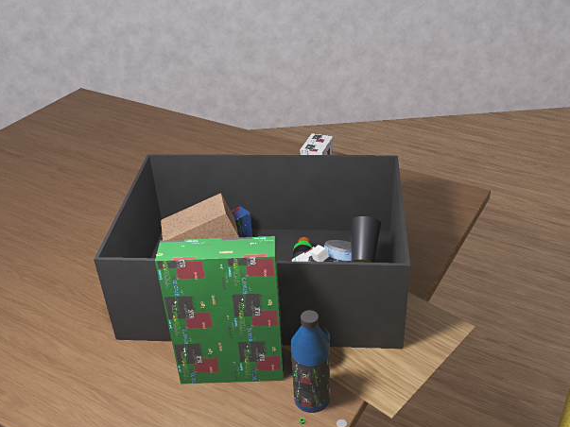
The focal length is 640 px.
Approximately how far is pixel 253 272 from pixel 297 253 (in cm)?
40.5

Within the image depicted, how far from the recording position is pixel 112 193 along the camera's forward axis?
183.2cm

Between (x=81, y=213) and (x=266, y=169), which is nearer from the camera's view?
(x=266, y=169)

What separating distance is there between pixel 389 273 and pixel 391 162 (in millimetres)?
394

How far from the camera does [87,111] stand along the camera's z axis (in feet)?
7.46

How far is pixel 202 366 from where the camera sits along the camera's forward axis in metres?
1.23

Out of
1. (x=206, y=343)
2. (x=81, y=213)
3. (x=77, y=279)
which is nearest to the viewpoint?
(x=206, y=343)

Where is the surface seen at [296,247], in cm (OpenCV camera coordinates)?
(2.7, 8.1, 151.2)

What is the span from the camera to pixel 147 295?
1278mm

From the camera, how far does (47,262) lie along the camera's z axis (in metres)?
1.59

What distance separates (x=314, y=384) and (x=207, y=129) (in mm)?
1177

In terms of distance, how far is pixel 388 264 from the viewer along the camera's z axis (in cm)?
118.5

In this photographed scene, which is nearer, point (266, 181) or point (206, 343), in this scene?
point (206, 343)

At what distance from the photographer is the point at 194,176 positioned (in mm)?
1576

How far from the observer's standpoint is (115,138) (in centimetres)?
210.1

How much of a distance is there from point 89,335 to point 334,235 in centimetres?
62.9

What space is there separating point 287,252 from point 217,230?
240mm

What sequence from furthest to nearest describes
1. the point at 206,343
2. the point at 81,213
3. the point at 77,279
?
the point at 81,213
the point at 77,279
the point at 206,343

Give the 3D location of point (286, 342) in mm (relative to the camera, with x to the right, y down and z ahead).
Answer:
(4, 265, 1323)

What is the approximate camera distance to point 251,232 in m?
1.59

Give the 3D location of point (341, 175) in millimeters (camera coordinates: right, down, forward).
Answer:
(136, -92, 1539)

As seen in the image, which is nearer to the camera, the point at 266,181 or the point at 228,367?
the point at 228,367

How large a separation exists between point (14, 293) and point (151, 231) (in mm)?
344
